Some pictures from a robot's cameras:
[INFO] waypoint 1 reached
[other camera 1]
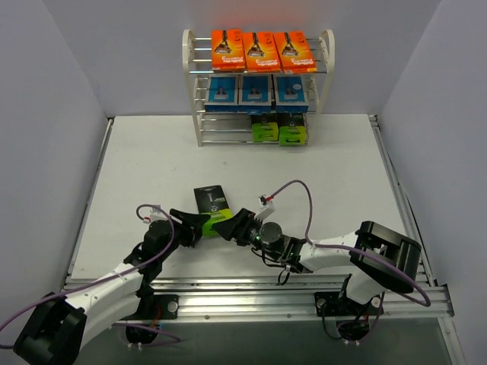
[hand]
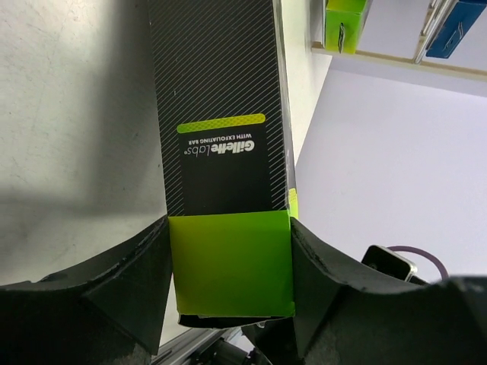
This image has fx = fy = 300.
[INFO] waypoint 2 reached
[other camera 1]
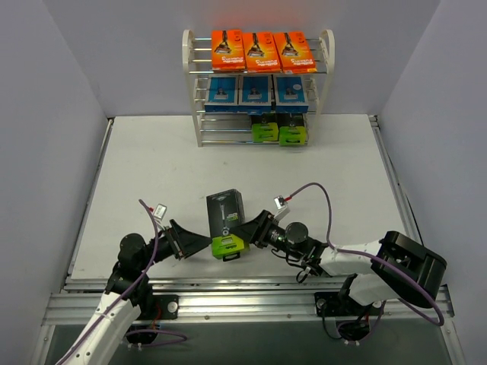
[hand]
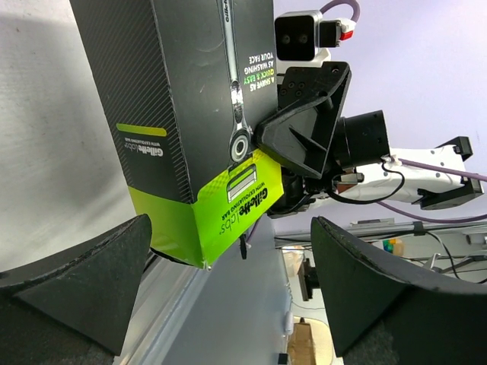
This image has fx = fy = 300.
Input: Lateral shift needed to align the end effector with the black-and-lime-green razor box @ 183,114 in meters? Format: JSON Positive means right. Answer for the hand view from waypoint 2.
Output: {"right_m": -0.021}
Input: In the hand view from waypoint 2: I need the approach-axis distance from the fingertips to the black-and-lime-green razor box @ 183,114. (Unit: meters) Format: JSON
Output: {"estimate_m": 0.027}
